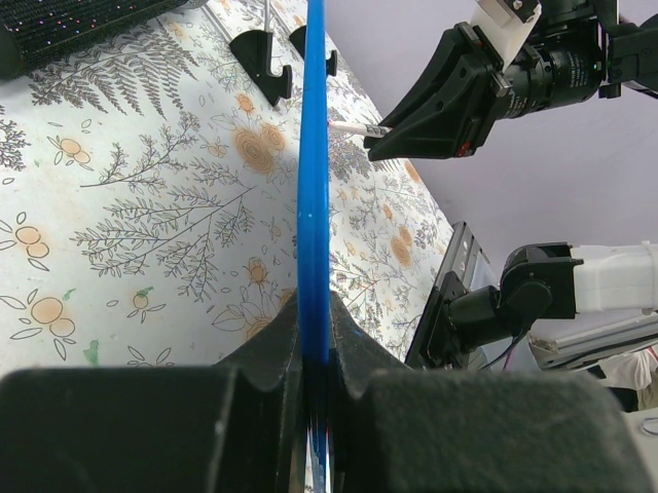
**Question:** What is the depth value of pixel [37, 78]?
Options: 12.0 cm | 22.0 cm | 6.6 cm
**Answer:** 22.0 cm

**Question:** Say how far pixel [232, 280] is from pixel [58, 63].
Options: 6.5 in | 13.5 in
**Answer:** 6.5 in

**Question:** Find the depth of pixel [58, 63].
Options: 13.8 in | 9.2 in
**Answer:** 9.2 in

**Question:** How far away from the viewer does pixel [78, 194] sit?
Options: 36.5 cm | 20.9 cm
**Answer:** 20.9 cm

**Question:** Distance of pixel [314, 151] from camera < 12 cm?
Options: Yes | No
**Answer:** Yes

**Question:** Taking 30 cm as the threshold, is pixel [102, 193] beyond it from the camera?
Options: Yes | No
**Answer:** No

